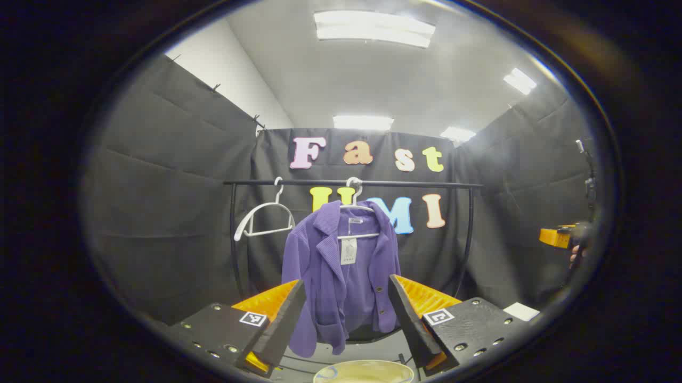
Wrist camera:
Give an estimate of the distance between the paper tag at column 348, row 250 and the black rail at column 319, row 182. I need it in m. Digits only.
0.265
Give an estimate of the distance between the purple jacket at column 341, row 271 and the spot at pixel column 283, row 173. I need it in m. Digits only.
1.133
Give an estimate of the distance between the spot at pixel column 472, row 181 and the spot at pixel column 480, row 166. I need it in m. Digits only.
0.172
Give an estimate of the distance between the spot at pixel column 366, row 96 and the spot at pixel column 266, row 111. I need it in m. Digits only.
1.687
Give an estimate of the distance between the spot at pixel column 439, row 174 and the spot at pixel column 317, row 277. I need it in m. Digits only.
1.417
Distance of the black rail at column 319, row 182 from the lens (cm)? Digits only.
55.5
